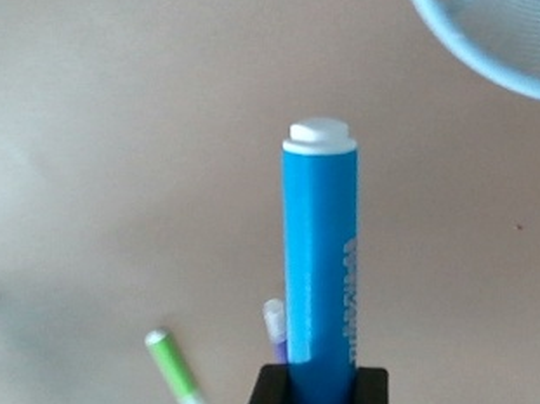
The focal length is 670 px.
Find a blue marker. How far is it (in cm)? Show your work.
Position in the image: (320, 285)
Opposite edges: (287, 347), (355, 347)
Apparent size = 355 − 287 = 68 px
Physical size ≈ 1.4 cm
Depth = focal length × physical size ÷ apparent size = 670 × 1.4 ÷ 68 = 13.8 cm
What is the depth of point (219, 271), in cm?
52.4
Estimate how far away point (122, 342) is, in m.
0.725
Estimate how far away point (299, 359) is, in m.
0.137
